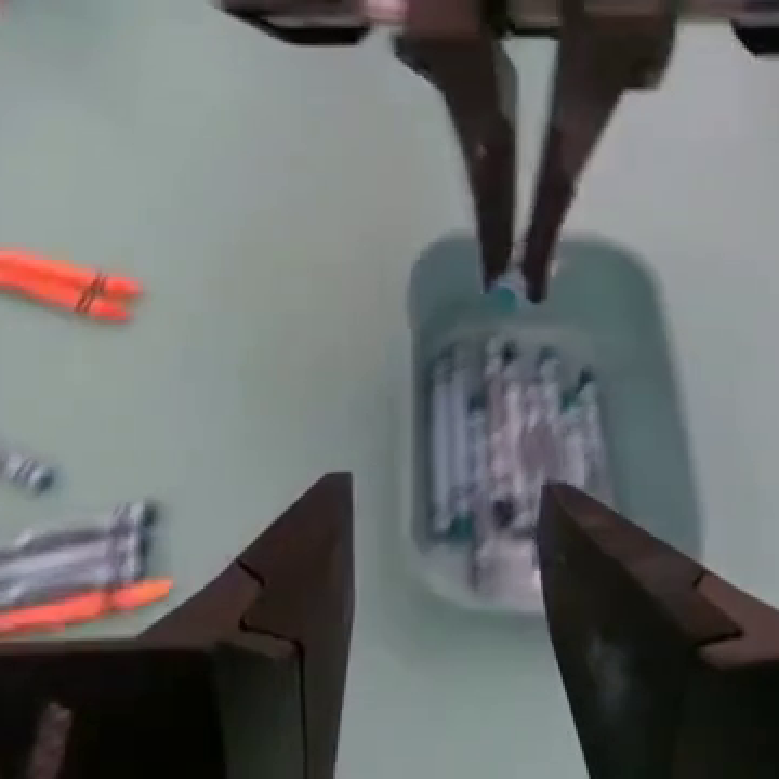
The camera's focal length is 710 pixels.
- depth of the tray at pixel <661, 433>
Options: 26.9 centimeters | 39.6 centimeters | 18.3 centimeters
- 26.9 centimeters
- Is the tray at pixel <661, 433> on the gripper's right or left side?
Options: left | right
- right
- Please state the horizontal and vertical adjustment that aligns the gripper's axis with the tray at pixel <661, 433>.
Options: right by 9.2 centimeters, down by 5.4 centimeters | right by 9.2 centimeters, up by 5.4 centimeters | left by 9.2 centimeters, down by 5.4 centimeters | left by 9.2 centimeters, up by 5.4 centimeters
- right by 9.2 centimeters, down by 5.4 centimeters
